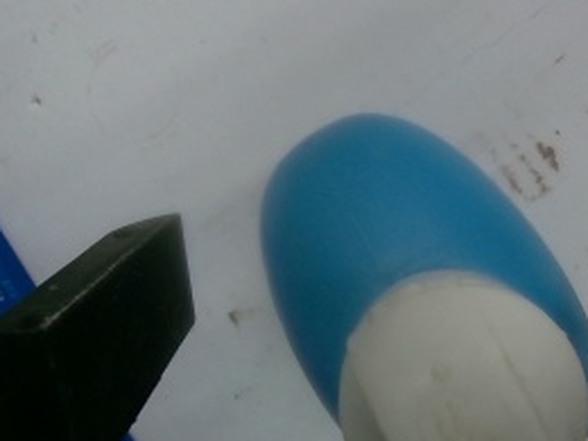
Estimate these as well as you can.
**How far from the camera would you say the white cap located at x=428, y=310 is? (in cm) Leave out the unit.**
5.9

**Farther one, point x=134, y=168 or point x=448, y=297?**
point x=134, y=168

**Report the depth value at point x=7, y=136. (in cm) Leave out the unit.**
28.6

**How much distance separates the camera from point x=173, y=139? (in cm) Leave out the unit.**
26.7

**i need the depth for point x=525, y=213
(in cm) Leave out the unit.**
23.2

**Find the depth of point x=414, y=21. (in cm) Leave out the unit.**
23.8

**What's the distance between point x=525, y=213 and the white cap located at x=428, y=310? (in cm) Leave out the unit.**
20.0

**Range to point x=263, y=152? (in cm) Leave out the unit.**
25.7

